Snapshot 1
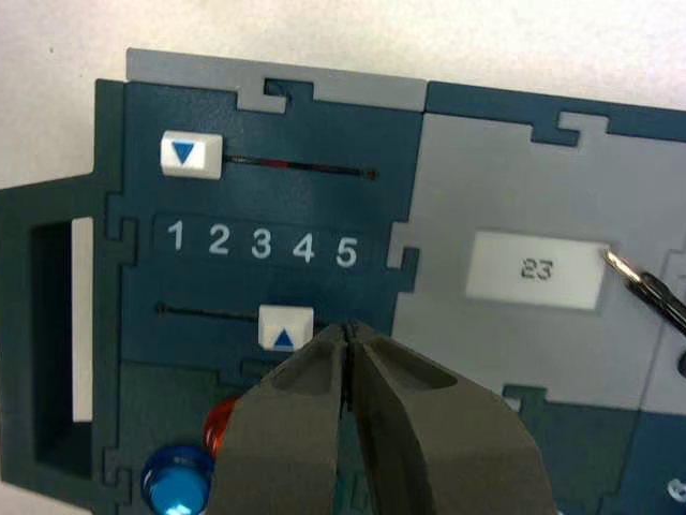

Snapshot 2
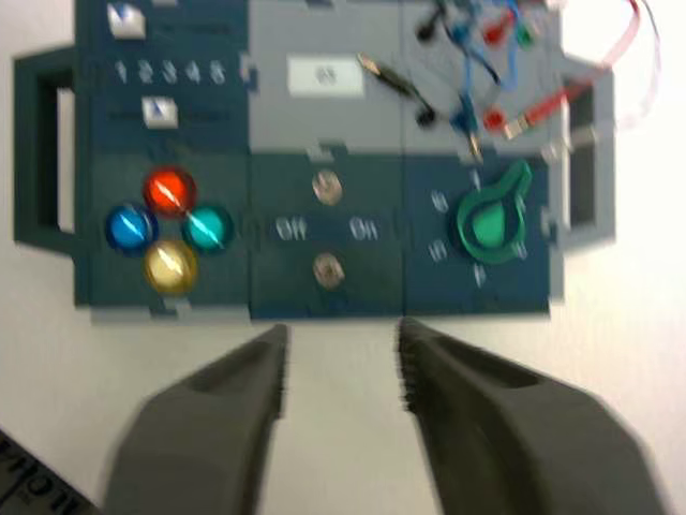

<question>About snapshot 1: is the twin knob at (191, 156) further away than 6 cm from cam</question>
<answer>yes</answer>
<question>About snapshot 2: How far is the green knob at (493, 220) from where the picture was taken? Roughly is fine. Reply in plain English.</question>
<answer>Roughly 29 cm from the viewpoint.</answer>
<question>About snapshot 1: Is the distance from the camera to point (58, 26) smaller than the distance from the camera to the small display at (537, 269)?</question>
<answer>no</answer>
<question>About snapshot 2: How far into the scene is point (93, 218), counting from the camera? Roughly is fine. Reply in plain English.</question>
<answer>Looks like 28 cm.</answer>
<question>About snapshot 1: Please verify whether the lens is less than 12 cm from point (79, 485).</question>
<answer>no</answer>
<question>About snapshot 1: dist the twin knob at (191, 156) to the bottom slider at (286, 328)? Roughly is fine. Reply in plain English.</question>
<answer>That's roughly 7 cm.</answer>
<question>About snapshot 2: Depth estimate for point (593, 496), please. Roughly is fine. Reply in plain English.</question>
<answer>7 cm.</answer>
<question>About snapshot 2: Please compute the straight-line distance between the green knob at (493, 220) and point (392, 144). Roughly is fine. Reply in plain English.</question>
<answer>About 8 cm, straight-line.</answer>
